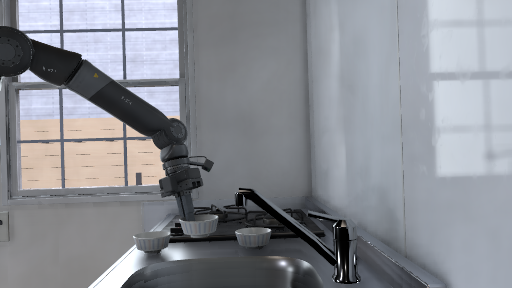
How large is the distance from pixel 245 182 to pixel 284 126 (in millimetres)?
282

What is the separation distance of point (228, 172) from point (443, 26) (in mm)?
1291

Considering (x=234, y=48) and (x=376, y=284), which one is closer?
(x=376, y=284)

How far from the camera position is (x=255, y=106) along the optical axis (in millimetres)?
1844

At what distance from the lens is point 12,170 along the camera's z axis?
1.816 metres

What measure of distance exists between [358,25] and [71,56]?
2.188 feet

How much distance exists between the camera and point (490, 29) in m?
0.520

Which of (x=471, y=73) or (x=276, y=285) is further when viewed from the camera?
(x=276, y=285)

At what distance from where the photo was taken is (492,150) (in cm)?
52.3

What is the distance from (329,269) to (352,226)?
14.3 cm

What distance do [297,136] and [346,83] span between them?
656mm

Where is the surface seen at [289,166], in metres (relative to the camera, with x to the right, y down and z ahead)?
(0.139, 0.093, 1.847)

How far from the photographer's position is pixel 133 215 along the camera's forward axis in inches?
71.82

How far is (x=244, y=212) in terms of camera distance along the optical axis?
172.5 cm

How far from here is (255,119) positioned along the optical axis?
1843mm

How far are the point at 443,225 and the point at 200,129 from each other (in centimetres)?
129.4

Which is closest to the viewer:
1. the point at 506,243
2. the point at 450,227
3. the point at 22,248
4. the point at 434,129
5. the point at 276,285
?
the point at 506,243

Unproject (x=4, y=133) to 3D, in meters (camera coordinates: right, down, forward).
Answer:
(-1.016, -0.042, 1.800)

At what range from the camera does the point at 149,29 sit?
187.5cm

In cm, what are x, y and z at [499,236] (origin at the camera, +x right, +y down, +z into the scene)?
(28.1, 10.7, 51.5)

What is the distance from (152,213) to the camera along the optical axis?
1823 millimetres

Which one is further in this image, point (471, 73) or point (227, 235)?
point (227, 235)

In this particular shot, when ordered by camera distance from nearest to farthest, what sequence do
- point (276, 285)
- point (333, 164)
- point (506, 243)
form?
point (506, 243) < point (276, 285) < point (333, 164)
